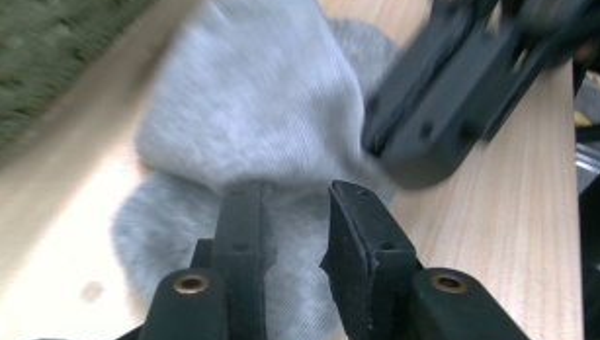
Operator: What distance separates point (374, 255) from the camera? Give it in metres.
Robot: 0.072
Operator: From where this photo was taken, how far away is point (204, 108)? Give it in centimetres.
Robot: 10.8
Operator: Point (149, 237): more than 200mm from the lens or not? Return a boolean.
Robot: false
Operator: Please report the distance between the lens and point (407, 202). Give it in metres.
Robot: 0.163
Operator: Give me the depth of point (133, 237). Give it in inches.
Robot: 4.1
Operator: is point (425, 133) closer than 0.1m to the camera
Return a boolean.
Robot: true
